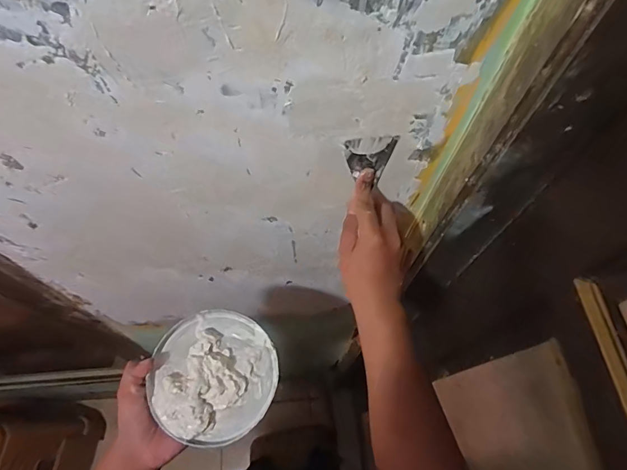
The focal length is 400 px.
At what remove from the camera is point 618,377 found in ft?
1.136

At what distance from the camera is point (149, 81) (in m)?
0.324

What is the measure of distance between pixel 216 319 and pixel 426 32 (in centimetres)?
39.8

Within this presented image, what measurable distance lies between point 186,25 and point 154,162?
165 mm

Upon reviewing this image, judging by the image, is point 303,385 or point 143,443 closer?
point 143,443

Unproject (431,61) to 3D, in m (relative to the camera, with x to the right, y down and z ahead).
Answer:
(0.096, -0.141, 0.327)

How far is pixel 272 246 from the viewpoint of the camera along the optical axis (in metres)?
0.617

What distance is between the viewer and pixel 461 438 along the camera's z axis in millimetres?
645

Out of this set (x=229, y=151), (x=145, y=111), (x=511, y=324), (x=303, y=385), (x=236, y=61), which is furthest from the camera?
(x=303, y=385)

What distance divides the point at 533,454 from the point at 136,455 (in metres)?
0.455

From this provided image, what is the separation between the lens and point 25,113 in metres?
0.338

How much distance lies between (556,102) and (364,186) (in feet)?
0.644

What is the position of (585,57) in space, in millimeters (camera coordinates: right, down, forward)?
(180, -118, 267)

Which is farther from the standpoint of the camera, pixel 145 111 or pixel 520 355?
pixel 520 355

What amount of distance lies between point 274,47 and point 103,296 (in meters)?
0.619

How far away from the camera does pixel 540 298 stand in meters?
0.454

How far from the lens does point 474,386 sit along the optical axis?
0.630 metres

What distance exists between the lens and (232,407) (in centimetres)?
47.9

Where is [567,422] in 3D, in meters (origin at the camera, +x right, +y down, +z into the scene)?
(0.261, 0.192, 0.414)

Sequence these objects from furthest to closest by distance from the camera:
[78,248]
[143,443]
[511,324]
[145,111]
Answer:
[78,248]
[511,324]
[143,443]
[145,111]

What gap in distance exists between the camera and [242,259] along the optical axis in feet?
2.111

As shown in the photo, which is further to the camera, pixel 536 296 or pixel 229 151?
pixel 536 296

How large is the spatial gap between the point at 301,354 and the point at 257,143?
54.57 inches
